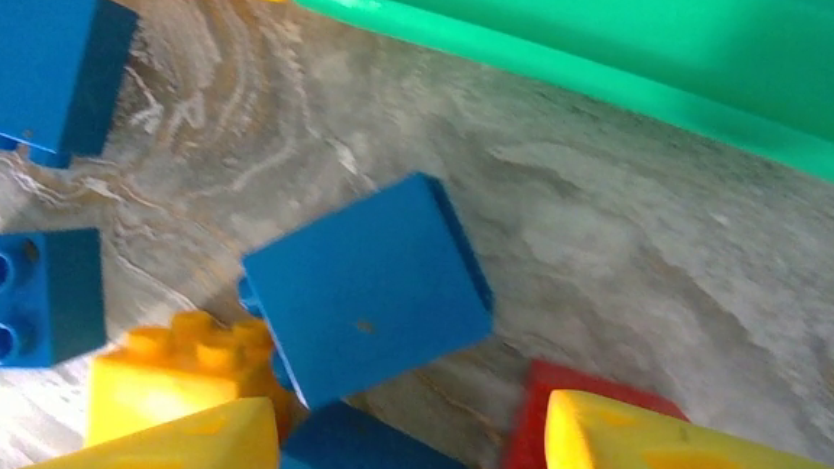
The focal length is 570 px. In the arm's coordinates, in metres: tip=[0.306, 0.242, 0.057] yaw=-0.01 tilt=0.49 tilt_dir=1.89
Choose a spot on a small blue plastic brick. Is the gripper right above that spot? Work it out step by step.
Small blue plastic brick: pixel (45, 51)
Where the gripper would land: (440, 361)
Error right in the image ≈ -0.088 m
Error up in the image ≈ 0.074 m
Image right, in the arm's axes = (cos(yaw), sin(yaw)) = (cos(-0.01), sin(-0.01)) = (1.000, -0.010)
Image up, in the arm's axes = (-sin(yaw), cos(yaw)) = (0.010, 1.000)
Move = error right · image right + error up · image up = -0.088 · (1.000, -0.010) + 0.074 · (0.010, 1.000) = (-0.087, 0.075) m
Target = tip + move = (0.306, 0.242) + (-0.087, 0.075) = (0.219, 0.317) m
Length of the move = √((-0.087)² + 0.075²) = 0.115 m
Lined up (within 0.02 m)? 0.115 ≥ 0.02, so no
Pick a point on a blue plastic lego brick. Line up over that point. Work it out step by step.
Blue plastic lego brick: pixel (377, 290)
Where the gripper would land: (440, 361)
Error right in the image ≈ -0.007 m
Error up in the image ≈ 0.021 m
Image right, in the arm's axes = (cos(yaw), sin(yaw)) = (cos(-0.01), sin(-0.01)) = (1.000, -0.010)
Image up, in the arm's axes = (-sin(yaw), cos(yaw)) = (0.010, 1.000)
Move = error right · image right + error up · image up = -0.007 · (1.000, -0.010) + 0.021 · (0.010, 1.000) = (-0.007, 0.021) m
Target = tip + move = (0.306, 0.242) + (-0.007, 0.021) = (0.299, 0.263) m
Length of the move = √((-0.007)² + 0.021²) = 0.022 m
Already lined up (within 0.02 m)? 0.022 ≥ 0.02, so no
